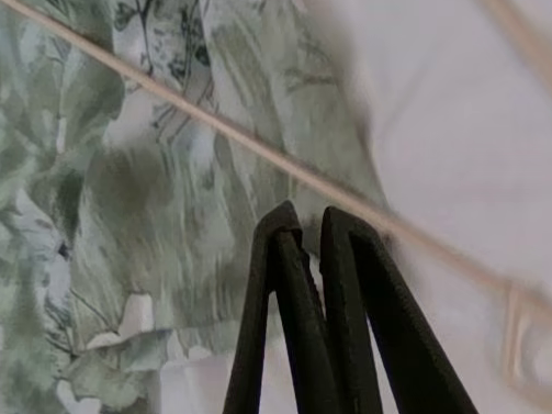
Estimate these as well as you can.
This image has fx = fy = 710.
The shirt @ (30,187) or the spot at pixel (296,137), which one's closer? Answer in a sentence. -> Comparing how far the spot at pixel (296,137) and the shirt @ (30,187) are from the camera, the nearer is the spot at pixel (296,137).
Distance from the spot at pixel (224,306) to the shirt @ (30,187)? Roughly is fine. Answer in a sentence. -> The distance separating the shirt @ (30,187) and the spot at pixel (224,306) is roughly 145 millimetres.
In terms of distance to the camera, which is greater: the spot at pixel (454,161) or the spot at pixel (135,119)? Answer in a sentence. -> Seen from the camera, of the spot at pixel (454,161) and the spot at pixel (135,119) the further one is the spot at pixel (135,119).
